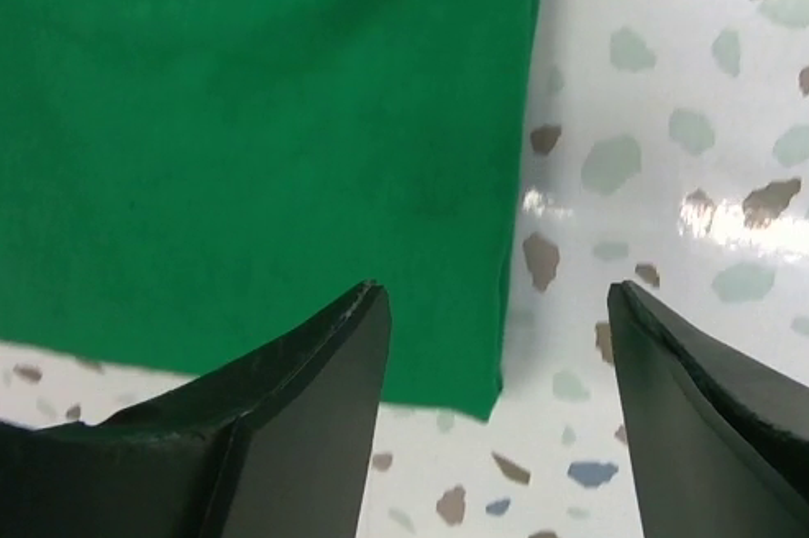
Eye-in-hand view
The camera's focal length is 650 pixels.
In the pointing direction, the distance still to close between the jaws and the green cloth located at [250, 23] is 86 mm.
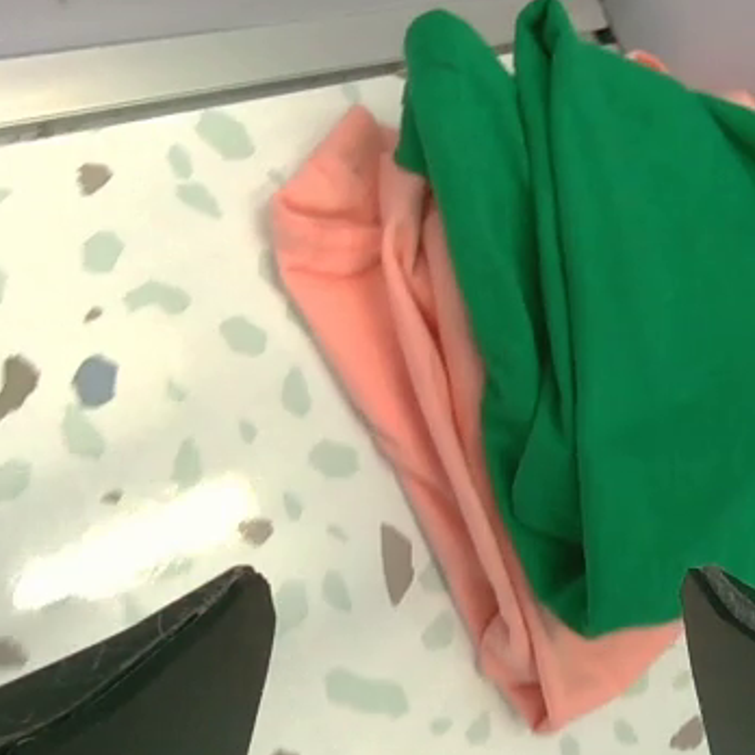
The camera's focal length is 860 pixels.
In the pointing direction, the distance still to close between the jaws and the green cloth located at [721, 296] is 165 mm.
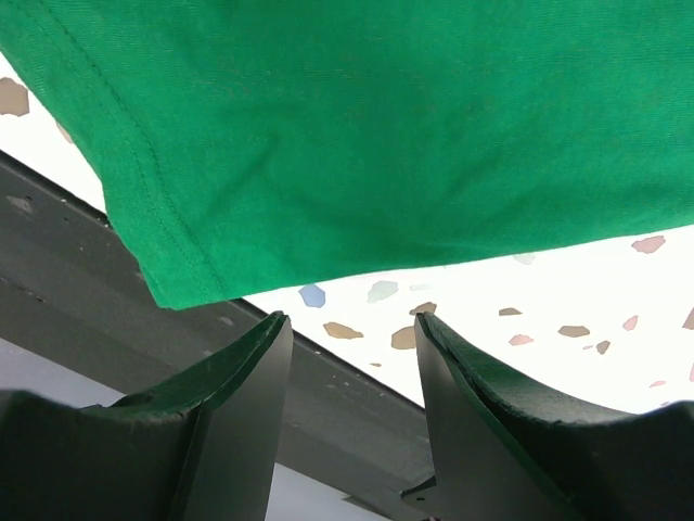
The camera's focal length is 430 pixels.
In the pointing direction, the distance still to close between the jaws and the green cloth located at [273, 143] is 39 mm.
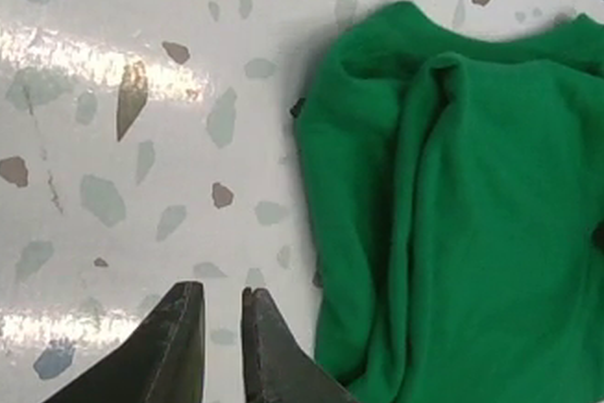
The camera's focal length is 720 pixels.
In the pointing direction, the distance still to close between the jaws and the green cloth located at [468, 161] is 124 mm.
